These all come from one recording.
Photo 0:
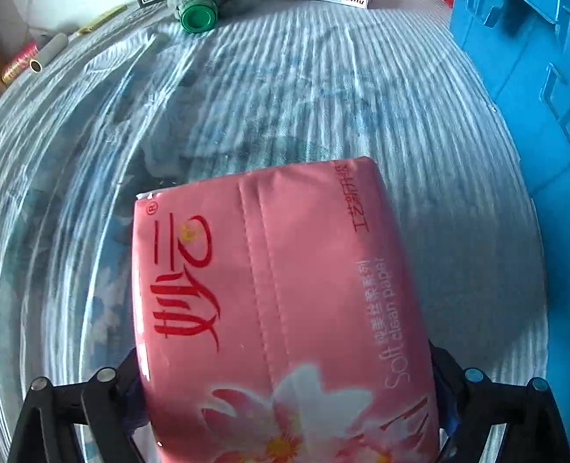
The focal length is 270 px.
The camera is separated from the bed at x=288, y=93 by 7.0 inches.
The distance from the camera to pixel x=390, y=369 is 2.5 inches.
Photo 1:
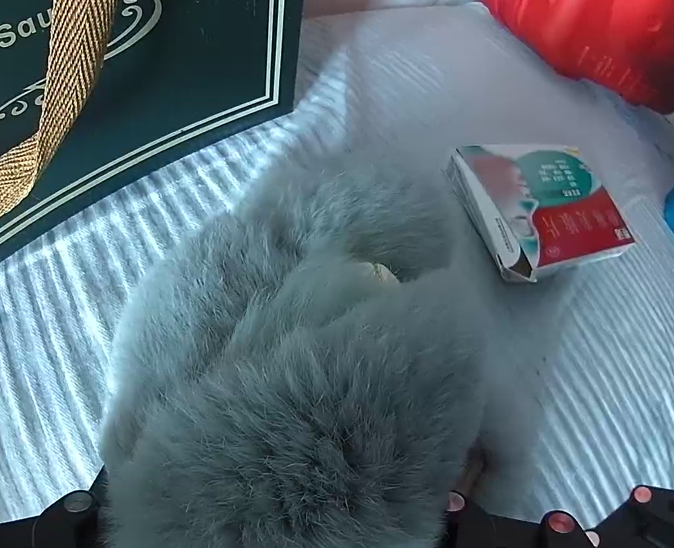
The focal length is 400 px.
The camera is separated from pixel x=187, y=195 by 6.2 inches.
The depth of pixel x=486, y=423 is 5.3 inches.
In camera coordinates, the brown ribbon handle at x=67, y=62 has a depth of 3.0 inches.
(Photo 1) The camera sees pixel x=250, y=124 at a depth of 7.1 inches.
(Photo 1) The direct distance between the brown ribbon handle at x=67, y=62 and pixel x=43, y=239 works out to 3.5 inches.
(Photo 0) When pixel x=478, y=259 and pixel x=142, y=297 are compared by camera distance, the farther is pixel x=478, y=259.
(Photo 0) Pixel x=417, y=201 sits 5.5 inches from the camera.
